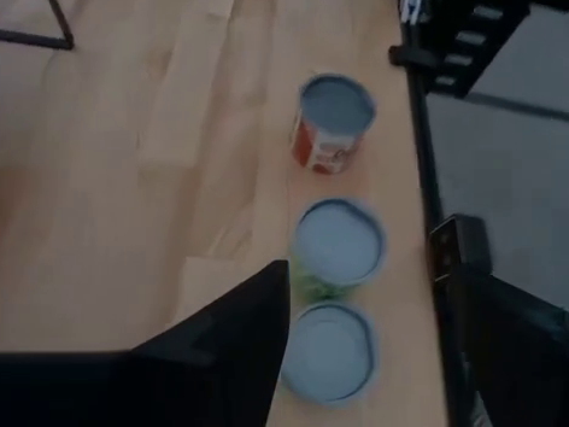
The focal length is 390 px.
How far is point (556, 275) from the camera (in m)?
1.38
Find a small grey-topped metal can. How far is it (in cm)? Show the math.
Location: (340, 238)
Opposite edges: (338, 198), (338, 297)
Span in pixels = 297 - 198 = 99 px
Real span ~ 6.8 cm
Depth = focal length * real span / span in pixels = 390 * 6.8 / 99 = 26.8 cm
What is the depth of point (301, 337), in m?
0.25
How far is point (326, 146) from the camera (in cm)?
31.2
